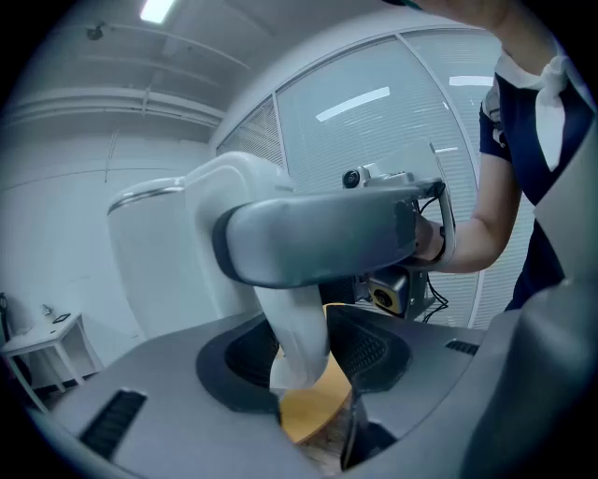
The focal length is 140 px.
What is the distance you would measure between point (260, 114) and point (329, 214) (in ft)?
4.97

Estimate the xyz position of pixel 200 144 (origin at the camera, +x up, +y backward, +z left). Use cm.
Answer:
(131.6, -151.1, 138.4)

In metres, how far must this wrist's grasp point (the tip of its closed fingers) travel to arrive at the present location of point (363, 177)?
0.12

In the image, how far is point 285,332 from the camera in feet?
0.23

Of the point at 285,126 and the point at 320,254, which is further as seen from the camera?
the point at 285,126

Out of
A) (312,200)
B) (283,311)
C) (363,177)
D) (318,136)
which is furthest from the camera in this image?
(318,136)

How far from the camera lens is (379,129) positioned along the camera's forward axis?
0.57 metres

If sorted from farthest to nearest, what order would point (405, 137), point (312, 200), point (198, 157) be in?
point (198, 157) > point (405, 137) > point (312, 200)

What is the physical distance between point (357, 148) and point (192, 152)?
202.0 cm

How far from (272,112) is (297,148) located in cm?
47.9

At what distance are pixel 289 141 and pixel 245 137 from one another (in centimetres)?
61.7

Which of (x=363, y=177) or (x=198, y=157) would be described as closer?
(x=363, y=177)

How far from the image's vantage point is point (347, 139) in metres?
0.68

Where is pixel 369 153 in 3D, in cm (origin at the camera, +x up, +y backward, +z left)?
(45.1, -63.9, -37.1)

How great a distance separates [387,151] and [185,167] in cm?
209.2

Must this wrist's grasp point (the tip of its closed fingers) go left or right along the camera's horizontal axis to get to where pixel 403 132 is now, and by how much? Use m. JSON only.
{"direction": "right", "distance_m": 0.511}

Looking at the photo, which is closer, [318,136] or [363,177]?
[363,177]

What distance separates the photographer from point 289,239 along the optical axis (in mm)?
47

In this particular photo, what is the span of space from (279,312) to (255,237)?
46 mm

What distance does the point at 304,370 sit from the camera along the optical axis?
75mm

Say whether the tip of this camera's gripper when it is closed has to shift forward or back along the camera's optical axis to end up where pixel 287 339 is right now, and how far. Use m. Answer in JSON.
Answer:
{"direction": "back", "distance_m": 0.038}

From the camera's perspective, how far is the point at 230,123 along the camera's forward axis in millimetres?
1271

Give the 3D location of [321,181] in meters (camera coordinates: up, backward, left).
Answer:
(0.353, -0.821, -0.136)

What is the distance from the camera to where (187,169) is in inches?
55.17

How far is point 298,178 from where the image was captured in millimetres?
908

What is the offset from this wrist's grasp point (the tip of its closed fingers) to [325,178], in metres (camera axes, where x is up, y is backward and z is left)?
(0.418, -0.694, -0.149)

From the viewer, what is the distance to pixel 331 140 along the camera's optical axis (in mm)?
731
